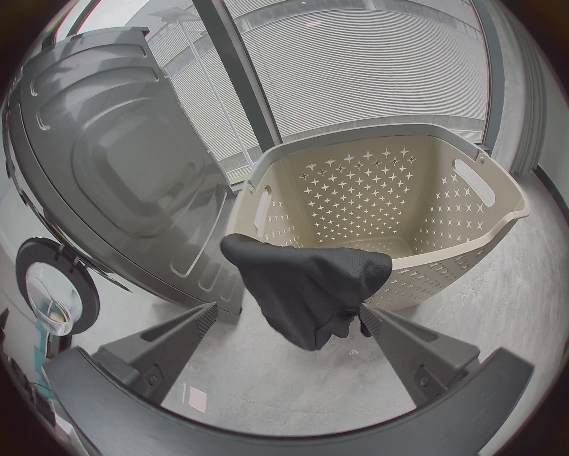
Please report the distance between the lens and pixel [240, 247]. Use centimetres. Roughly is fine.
about 13 cm
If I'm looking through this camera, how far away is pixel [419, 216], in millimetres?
about 322 mm
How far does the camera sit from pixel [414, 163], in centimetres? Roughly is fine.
about 26 cm
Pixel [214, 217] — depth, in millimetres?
about 398 mm
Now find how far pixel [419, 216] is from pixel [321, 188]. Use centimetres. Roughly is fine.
about 27 cm
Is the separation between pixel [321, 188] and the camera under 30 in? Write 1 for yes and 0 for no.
1
